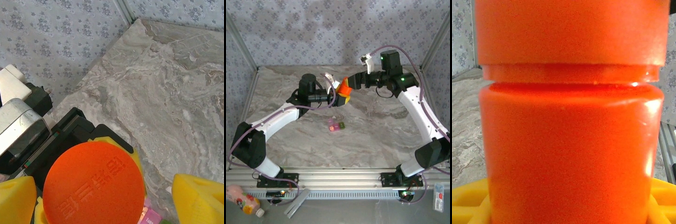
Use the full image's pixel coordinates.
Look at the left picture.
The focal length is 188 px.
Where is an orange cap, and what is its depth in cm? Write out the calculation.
Position in the image: (93, 185)
Opposite edges: (44, 184), (143, 184)
Size in the image = 143 - 44 = 99 px
Physical size ≈ 4.8 cm
Distance from the camera = focal length × physical size / size in the image = 188 × 4.8 / 99 = 9.1 cm
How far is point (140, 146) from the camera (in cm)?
47.5
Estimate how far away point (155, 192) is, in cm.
40.0
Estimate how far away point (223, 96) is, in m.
0.426
